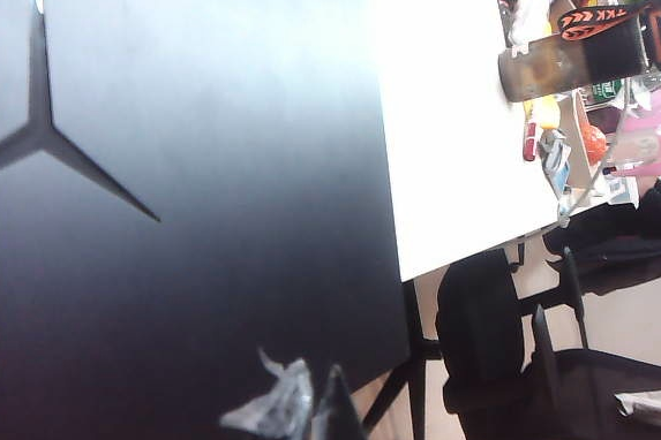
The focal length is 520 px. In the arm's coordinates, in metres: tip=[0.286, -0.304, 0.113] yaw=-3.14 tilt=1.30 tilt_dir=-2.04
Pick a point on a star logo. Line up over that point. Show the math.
Star logo: at (42, 135)
Going straight down, the gripper lands at: (95, 402)
Error right in the picture ≈ -0.035 m
Error up in the picture ≈ 0.054 m
Picture right, in the arm's axes = (cos(yaw), sin(yaw)) = (cos(-3.14), sin(-3.14)) = (-1.000, -0.002)
Picture up, in the arm's axes = (-sin(yaw), cos(yaw)) = (0.002, -1.000)
Move = error right × picture right + error up × picture up = -0.035 × (-1.000, -0.002) + 0.054 × (0.002, -1.000) = (0.035, -0.054) m
Target = tip + move = (0.286, -0.304) + (0.035, -0.054) = (0.321, -0.358) m
Length of the move = √(0.035² + (-0.054)²) = 0.064 m
Lined up before the move (within 0.02 m)? 0.064 ≥ 0.02, so no
